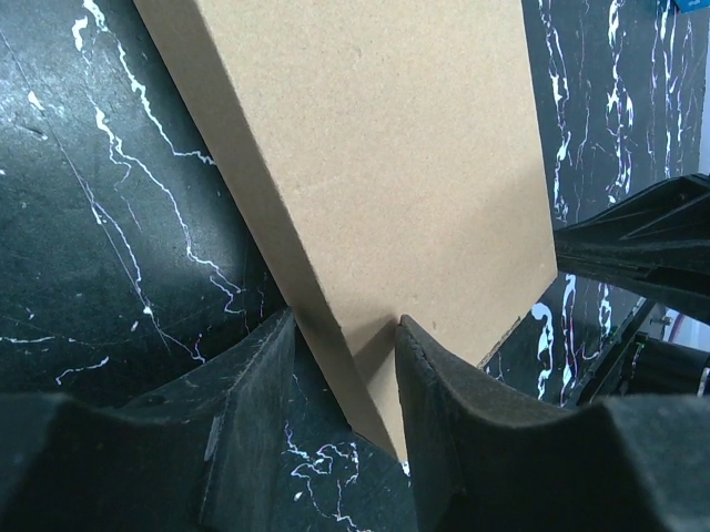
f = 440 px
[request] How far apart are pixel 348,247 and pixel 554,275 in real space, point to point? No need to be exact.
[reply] 14cm
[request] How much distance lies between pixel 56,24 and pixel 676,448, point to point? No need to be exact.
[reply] 14cm
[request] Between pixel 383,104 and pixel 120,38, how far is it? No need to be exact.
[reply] 7cm
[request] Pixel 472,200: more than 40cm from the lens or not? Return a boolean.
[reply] false
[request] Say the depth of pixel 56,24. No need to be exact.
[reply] 10cm
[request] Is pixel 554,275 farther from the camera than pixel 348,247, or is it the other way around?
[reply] pixel 554,275
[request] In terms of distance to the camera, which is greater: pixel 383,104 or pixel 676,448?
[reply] pixel 383,104
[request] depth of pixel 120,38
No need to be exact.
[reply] 11cm
